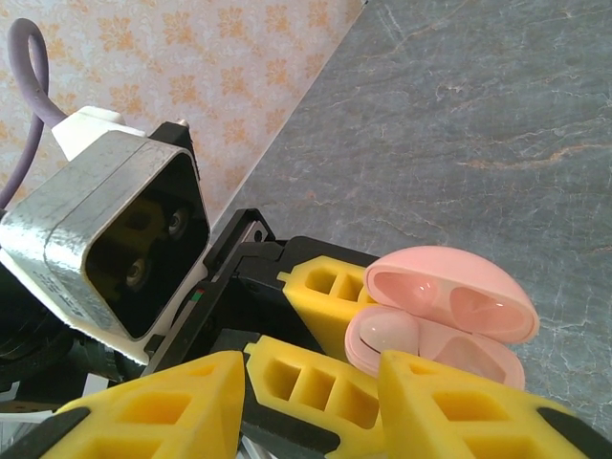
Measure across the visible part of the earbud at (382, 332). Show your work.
Physical size ≈ 1.7 cm
Opposite edges: (360, 332), (418, 332)
Apparent size = 418 - 360 = 58 px
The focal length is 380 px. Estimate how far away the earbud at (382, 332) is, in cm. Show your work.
Distance = focal length × physical size / apparent size = 380 × 1.7 / 58 = 11.1 cm
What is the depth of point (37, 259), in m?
0.077
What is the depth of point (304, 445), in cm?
9.7
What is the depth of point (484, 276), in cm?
9.8
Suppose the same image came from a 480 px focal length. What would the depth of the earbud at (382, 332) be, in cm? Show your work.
Distance = focal length × physical size / apparent size = 480 × 1.7 / 58 = 14.1 cm
